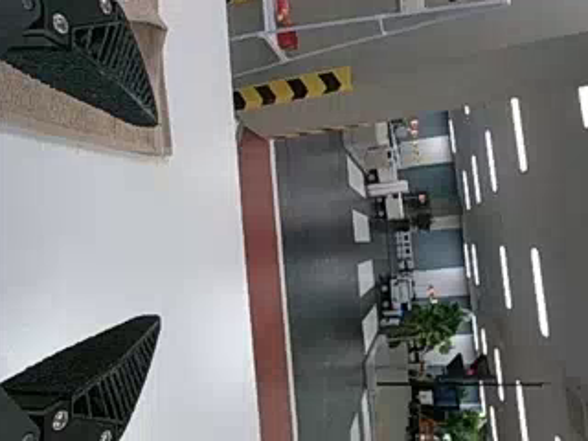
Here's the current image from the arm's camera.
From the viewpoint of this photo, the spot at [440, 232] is 11134 millimeters away.
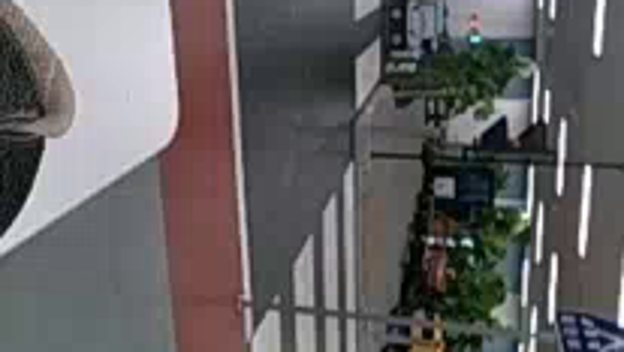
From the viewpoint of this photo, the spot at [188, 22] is 2768 millimeters away.
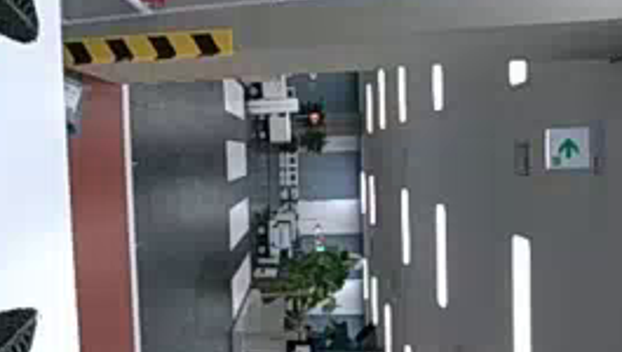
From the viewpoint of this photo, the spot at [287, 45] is 2101 millimeters away.
